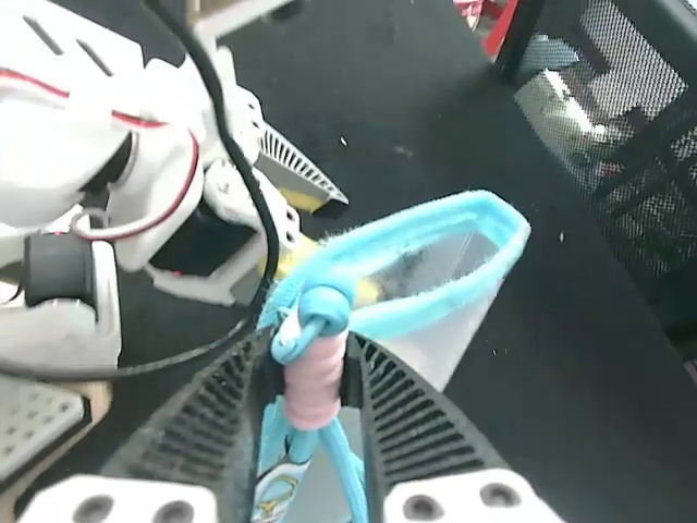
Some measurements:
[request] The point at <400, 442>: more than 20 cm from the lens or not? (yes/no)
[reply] no
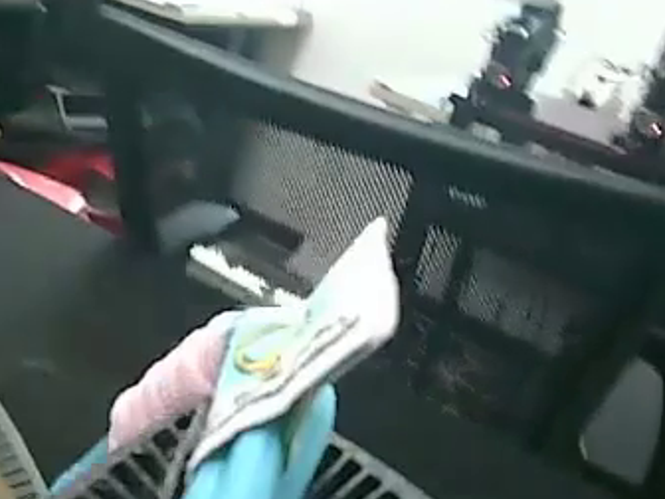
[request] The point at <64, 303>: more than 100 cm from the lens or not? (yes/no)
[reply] no
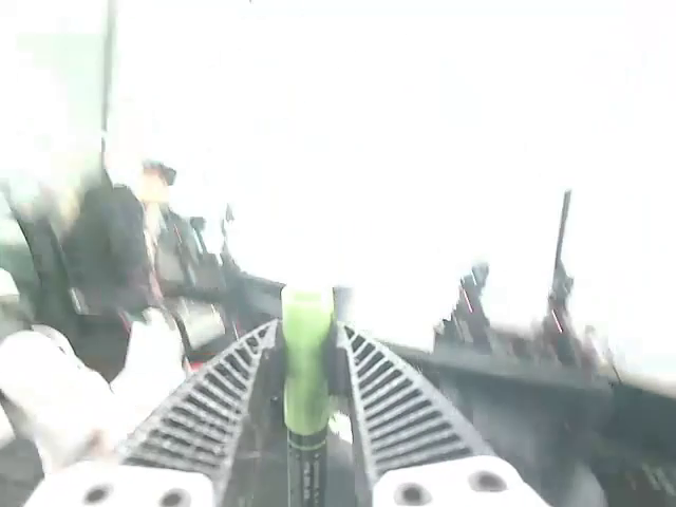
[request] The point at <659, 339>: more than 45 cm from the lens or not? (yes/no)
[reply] yes
